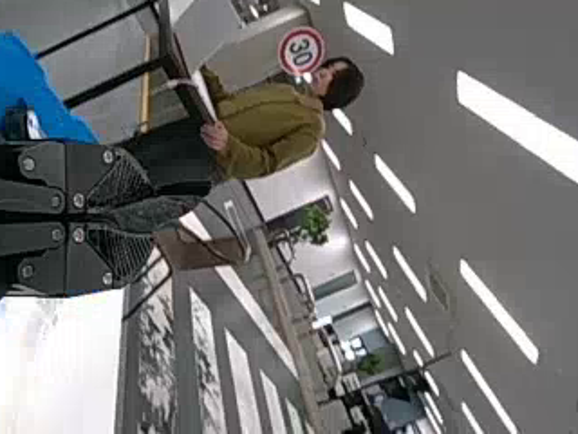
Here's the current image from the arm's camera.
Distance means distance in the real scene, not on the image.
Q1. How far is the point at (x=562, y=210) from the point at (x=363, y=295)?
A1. 591cm

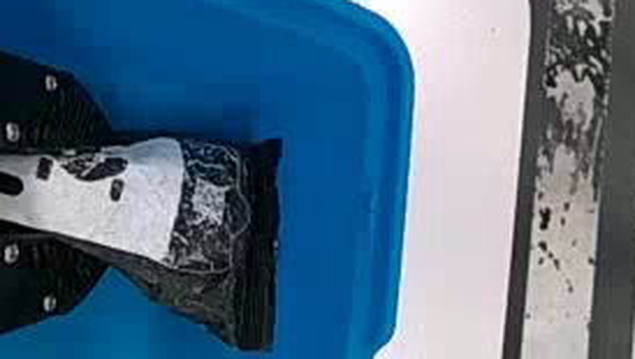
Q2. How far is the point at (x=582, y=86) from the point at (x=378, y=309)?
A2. 193cm

